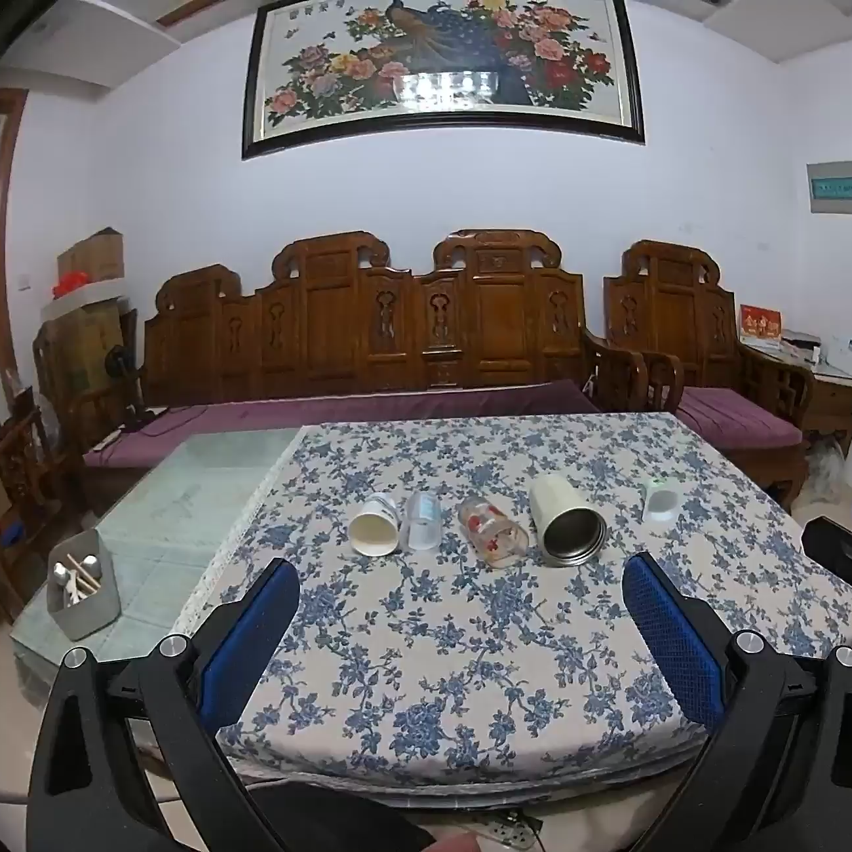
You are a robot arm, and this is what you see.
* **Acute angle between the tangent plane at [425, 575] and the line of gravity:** 90°
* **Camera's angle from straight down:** 68°
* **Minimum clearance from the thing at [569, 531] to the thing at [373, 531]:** 18 cm
